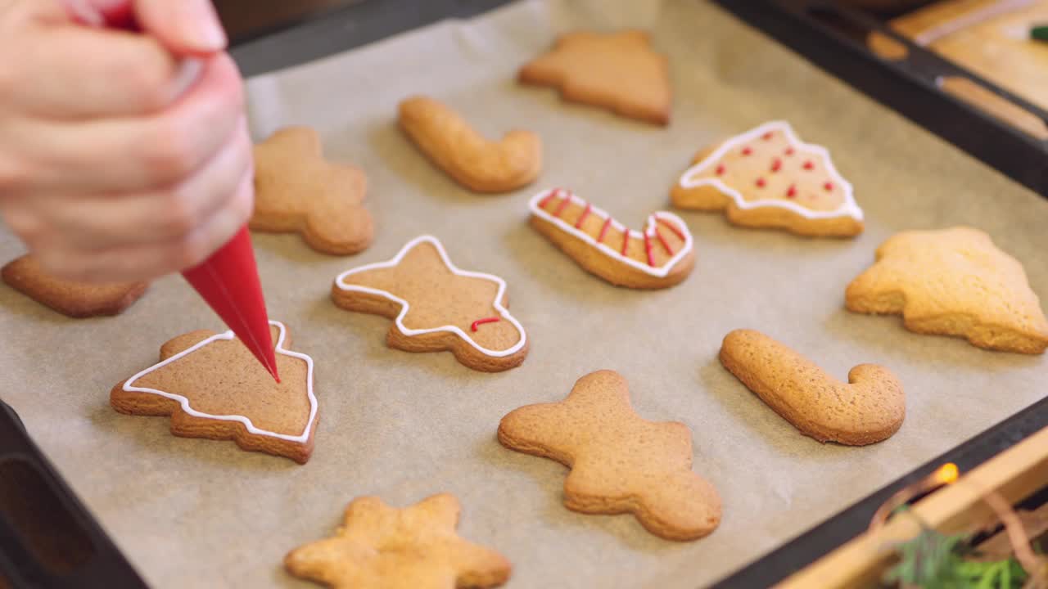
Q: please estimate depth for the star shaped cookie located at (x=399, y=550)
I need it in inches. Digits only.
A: 17.8
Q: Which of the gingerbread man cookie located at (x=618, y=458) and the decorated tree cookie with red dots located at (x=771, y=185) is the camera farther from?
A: decorated tree cookie with red dots
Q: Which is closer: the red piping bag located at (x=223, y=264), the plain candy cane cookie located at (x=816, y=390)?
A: red piping bag
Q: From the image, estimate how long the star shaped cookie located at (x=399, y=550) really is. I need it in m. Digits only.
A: 0.065
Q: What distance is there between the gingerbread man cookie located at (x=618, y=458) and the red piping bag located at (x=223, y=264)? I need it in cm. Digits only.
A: 14.2
